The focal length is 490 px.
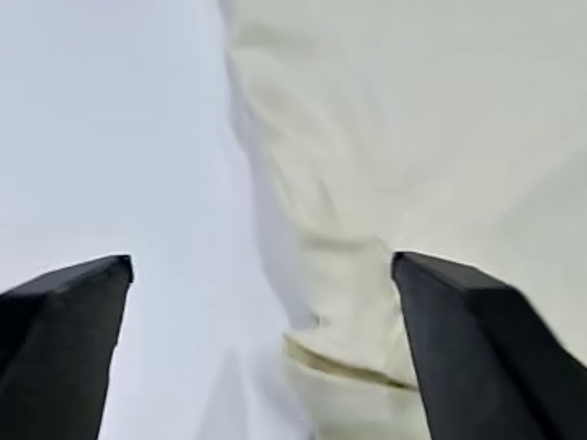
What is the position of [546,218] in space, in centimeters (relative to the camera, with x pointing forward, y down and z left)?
(21.9, 0.0, -11.3)

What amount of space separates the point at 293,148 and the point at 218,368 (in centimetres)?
10.1

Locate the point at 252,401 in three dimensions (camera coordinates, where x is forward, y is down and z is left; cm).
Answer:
(16.1, 6.1, 1.4)

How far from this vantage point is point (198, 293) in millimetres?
178

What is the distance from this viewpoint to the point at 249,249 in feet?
0.62

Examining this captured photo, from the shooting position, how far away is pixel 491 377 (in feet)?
0.20

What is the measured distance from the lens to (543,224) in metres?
0.22

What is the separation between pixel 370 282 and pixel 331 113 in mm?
83

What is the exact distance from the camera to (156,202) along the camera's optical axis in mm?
195

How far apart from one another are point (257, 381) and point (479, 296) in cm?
11.2

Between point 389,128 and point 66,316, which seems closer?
point 66,316

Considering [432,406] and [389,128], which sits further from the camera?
[389,128]

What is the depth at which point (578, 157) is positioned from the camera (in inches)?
9.49

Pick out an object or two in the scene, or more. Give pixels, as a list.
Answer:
- T-shirt [545,139]

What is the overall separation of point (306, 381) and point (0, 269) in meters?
0.11

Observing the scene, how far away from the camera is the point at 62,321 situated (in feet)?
0.24

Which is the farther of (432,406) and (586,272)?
(586,272)

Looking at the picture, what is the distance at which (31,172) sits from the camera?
193 millimetres
